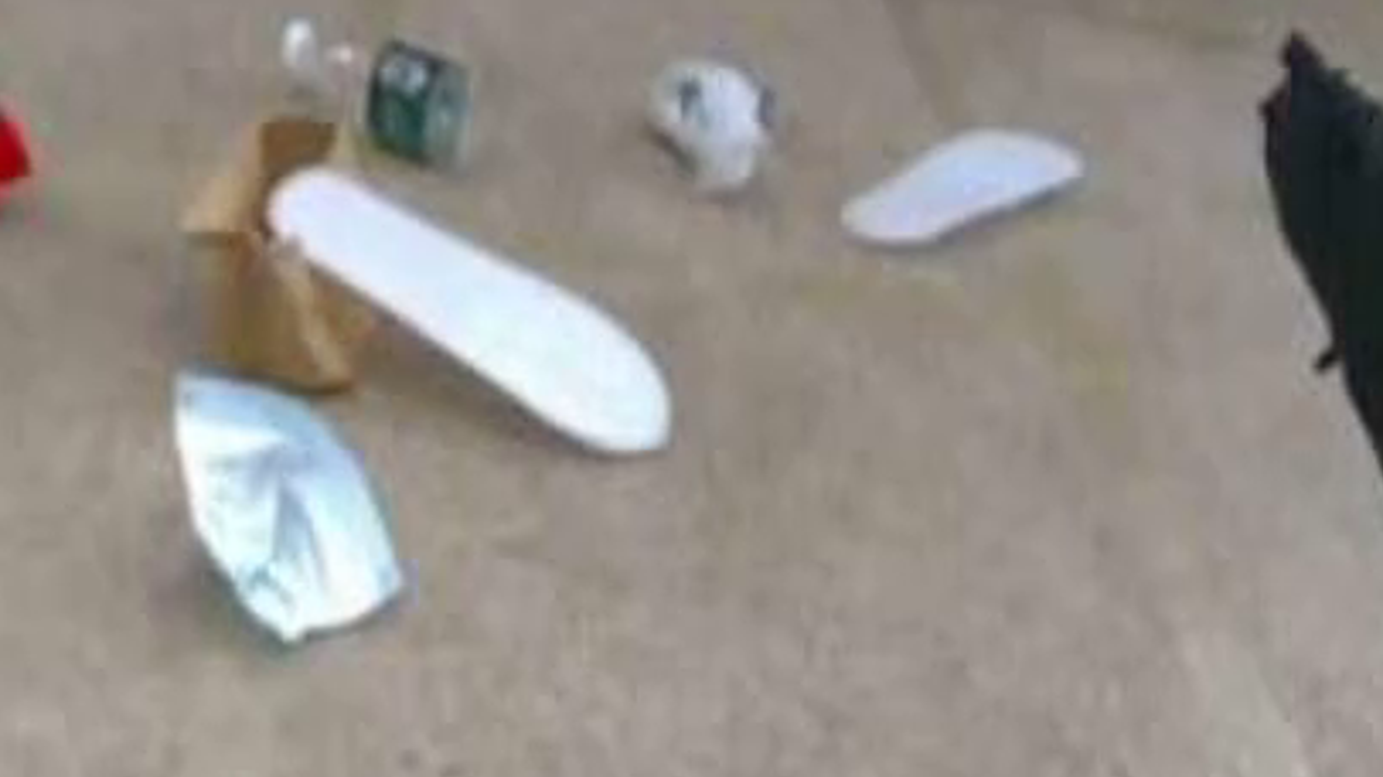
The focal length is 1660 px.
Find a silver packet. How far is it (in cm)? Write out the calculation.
Pixel: (287, 506)
Endpoints: (193, 530), (359, 459)
Apparent span = √((359 - 193)² + (530 - 459)²) = 181 px
Physical span ≈ 9.7 cm
Depth = focal length × physical span / apparent span = 1660 × 9.7 / 181 = 89.0 cm
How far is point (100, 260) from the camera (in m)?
1.107
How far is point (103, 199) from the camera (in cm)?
117.1
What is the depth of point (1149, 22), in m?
1.787
